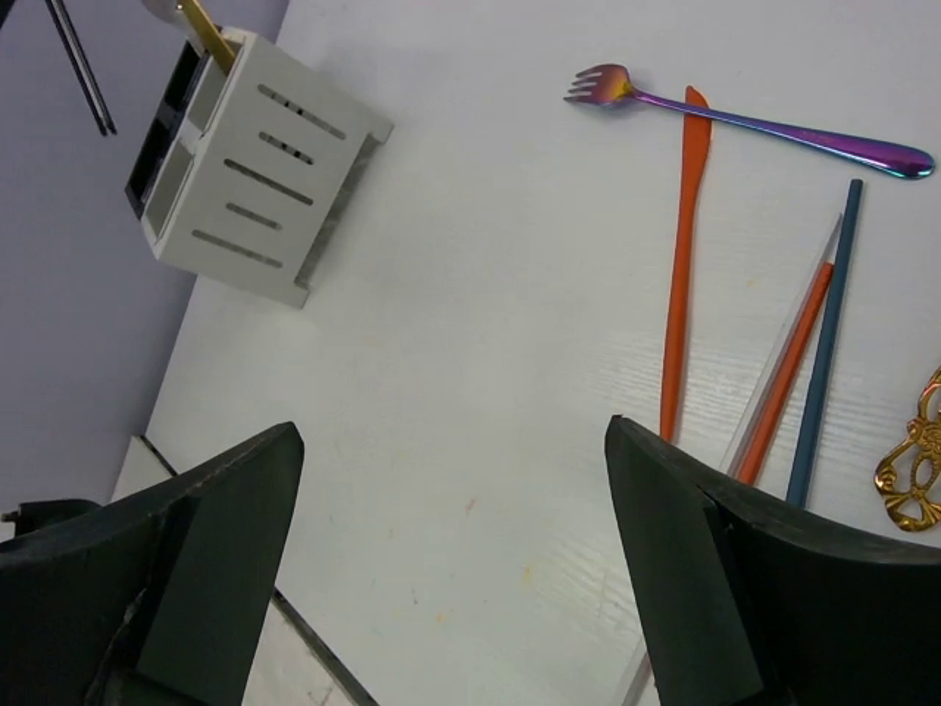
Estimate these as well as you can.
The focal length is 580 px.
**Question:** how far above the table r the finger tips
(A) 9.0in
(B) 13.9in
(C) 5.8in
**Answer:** C

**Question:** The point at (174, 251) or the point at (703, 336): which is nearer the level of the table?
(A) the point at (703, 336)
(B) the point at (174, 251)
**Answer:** A

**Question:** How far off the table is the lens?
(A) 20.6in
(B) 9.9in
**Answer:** B

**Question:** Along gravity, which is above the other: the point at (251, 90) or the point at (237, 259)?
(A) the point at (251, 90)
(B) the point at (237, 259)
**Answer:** A

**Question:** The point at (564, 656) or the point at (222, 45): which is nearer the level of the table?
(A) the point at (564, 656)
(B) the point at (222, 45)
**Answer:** A

